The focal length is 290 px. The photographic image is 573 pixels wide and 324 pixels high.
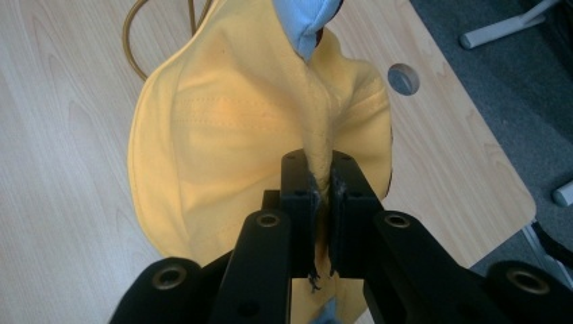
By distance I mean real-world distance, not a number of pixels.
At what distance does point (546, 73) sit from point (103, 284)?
180.5cm

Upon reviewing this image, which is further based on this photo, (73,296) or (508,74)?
(508,74)

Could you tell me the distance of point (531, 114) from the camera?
125.9cm

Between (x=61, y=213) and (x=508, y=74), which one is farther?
(x=508, y=74)

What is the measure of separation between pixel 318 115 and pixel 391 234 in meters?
0.04

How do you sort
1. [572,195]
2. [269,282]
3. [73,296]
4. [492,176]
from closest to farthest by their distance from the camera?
[269,282]
[73,296]
[492,176]
[572,195]

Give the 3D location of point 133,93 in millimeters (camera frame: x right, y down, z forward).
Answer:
(-171, -76, 326)

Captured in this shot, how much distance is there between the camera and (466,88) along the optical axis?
1.22m

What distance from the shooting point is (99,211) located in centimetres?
29.2

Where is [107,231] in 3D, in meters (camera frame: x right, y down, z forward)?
(-0.177, 0.069, 0.289)

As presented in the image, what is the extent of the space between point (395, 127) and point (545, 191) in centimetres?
121.8

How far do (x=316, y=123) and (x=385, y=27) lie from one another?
0.40m

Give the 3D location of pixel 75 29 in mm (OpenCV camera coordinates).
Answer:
(-239, -150, 330)

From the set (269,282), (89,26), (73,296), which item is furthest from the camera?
(89,26)

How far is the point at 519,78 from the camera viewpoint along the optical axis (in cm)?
129.5

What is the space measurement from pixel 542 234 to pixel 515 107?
53.1 cm

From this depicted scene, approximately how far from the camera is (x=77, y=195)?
0.955 feet

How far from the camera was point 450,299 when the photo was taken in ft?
0.16

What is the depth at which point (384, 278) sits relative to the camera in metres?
0.07

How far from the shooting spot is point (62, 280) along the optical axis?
10.68 inches

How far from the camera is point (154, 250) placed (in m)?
0.29

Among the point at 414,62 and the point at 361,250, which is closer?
the point at 361,250

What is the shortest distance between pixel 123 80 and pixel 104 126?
5.7 cm
